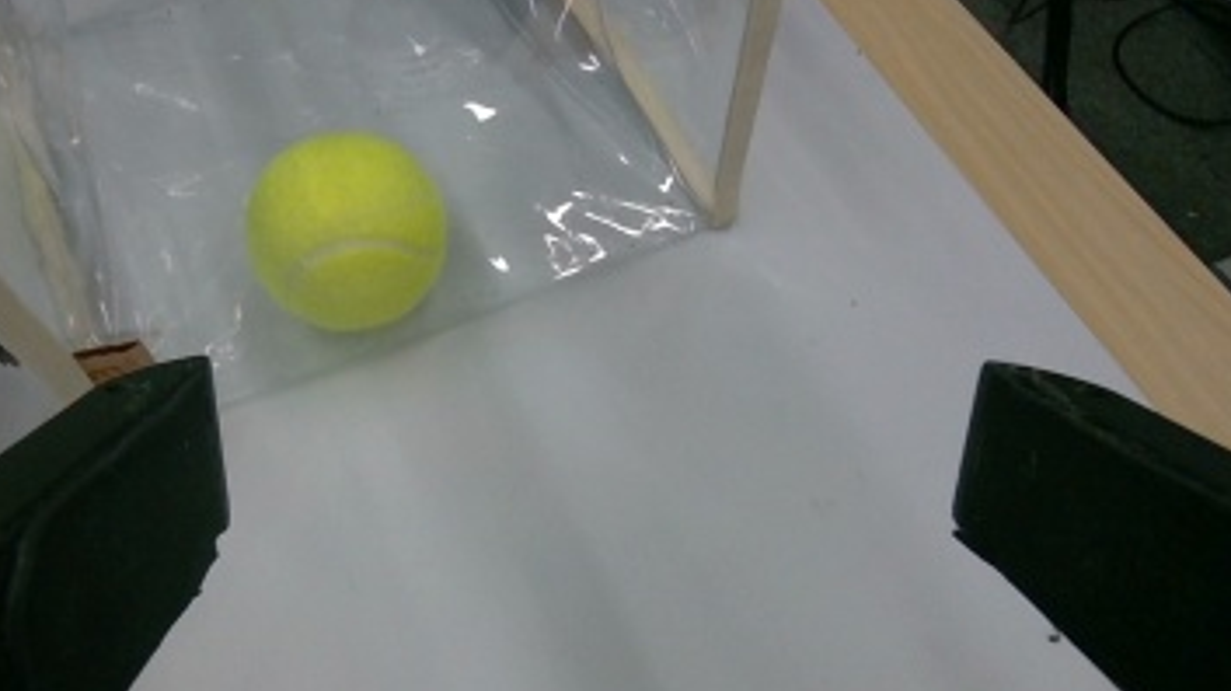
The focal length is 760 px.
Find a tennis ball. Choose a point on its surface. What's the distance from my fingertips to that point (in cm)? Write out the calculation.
Where the fingertips would meet: pixel (585, 382), depth: about 11.2 cm
Tennis ball: pixel (343, 225), depth: about 22.8 cm
Forward = object depth - fingertip depth = 22.8 - 11.2 = 11.6 cm
Right of the fingertips: about -6.3 cm
Down from the fingertips: about -4.0 cm
Total distance = sqrt(forward^2 + right^2 + down^2) = sqrt(11.6^2 + (-6.3)^2 + (-4.0)^2) = 13.8 cm
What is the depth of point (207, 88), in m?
0.327
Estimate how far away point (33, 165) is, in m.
0.303
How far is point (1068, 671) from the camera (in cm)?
24.5
